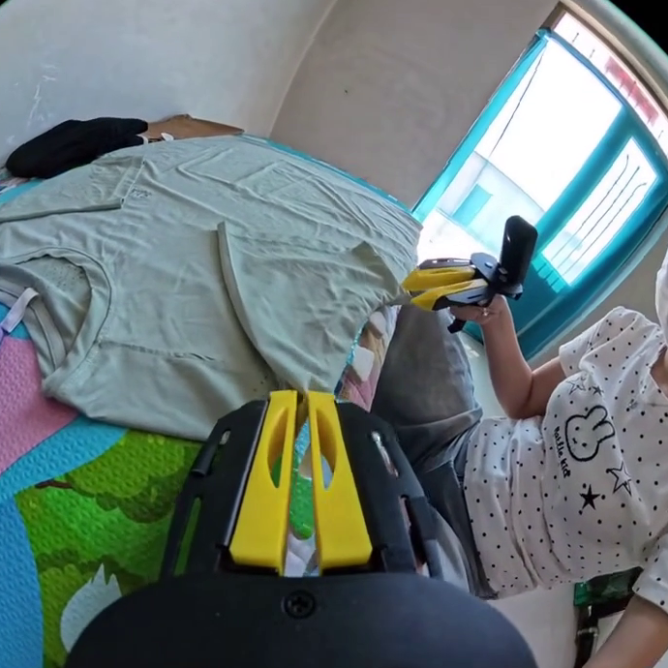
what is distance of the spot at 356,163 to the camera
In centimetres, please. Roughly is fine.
252cm
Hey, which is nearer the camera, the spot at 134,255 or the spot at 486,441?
The spot at 134,255
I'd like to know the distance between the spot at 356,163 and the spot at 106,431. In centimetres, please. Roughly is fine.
298cm
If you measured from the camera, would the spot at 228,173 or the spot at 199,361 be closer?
The spot at 199,361
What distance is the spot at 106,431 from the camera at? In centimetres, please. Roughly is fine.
20cm
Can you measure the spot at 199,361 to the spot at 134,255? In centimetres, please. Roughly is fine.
26cm
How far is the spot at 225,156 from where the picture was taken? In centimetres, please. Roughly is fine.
92cm
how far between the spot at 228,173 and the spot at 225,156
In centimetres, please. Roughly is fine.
24cm
